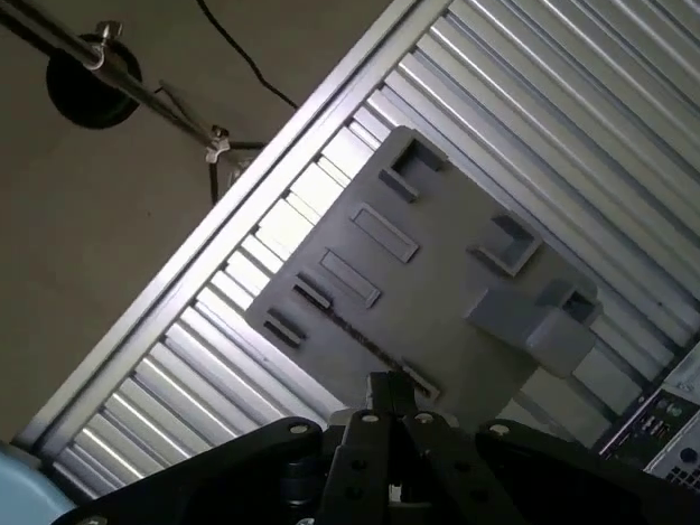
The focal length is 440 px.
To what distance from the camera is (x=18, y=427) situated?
1.140m

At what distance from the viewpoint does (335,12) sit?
110.9 centimetres

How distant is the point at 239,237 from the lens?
365 millimetres

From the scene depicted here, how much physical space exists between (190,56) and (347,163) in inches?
37.86

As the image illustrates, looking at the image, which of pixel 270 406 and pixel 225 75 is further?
pixel 225 75

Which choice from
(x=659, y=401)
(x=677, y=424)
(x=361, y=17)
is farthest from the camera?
(x=361, y=17)

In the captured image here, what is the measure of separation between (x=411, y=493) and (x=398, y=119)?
0.313 meters

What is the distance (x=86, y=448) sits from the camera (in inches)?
14.50

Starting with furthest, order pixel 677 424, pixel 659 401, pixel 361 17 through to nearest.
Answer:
1. pixel 361 17
2. pixel 659 401
3. pixel 677 424

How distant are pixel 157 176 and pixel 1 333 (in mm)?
578

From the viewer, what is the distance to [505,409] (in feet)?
1.211

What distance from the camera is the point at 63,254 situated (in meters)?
1.124

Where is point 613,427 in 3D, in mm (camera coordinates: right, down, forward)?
(223, 139, 368)

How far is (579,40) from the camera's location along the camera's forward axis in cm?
36.2

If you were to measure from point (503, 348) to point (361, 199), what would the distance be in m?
0.169

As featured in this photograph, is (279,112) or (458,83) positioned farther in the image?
(279,112)

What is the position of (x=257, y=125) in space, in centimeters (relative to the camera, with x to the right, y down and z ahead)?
(-23.4, -34.3, 111.6)

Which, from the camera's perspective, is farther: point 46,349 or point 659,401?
point 46,349

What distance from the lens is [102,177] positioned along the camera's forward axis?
1.117 metres

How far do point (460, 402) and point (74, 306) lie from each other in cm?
110.3

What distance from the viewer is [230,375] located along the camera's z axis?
1.206 feet

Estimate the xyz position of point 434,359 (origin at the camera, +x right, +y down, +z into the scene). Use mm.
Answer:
(69, 80, 361)

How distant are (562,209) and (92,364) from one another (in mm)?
411
